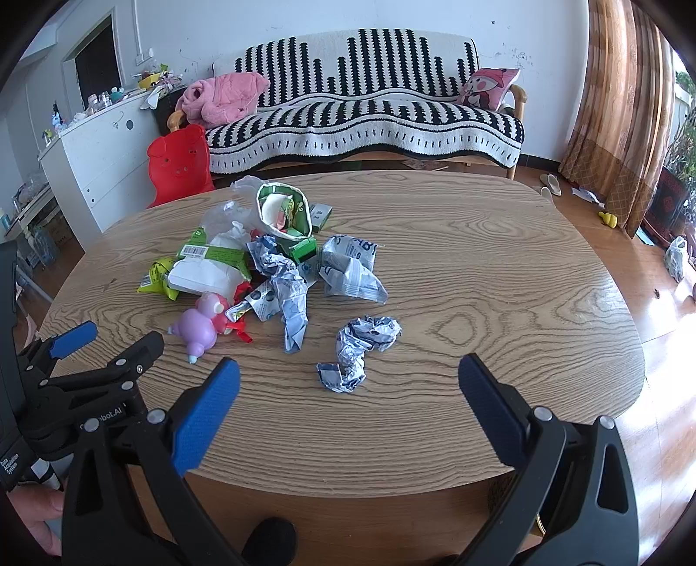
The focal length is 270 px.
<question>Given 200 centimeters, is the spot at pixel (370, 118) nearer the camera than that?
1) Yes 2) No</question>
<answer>1)</answer>
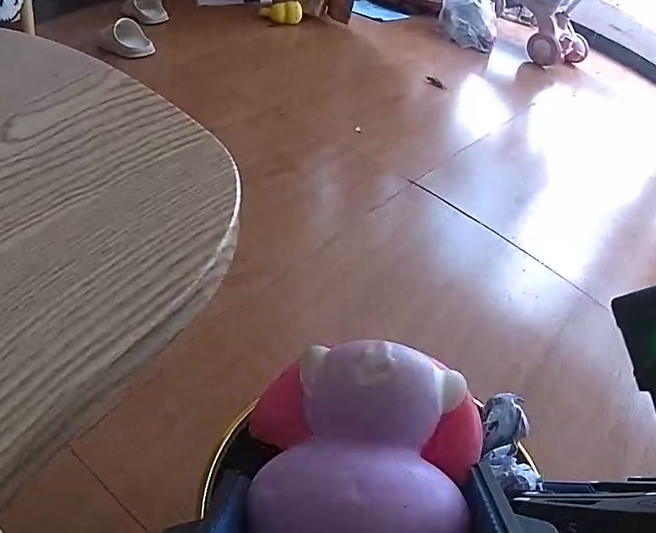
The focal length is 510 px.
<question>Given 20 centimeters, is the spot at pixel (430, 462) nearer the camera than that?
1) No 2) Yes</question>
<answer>2)</answer>
